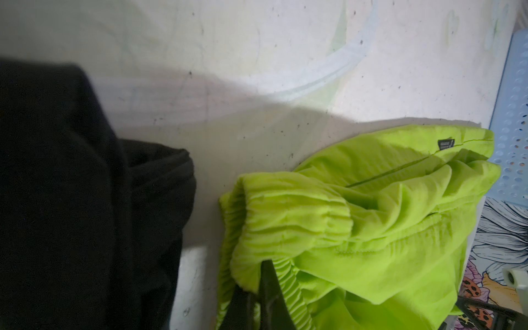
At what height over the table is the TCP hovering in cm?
Approx. 2.2cm
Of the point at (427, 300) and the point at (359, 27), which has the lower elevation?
The point at (359, 27)
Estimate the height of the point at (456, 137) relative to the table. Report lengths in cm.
Approx. 1.6cm
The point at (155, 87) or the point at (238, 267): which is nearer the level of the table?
The point at (155, 87)
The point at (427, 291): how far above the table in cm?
Approx. 3.1cm
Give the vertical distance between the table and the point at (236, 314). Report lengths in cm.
Approx. 4.6cm
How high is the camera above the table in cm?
Approx. 9.2cm
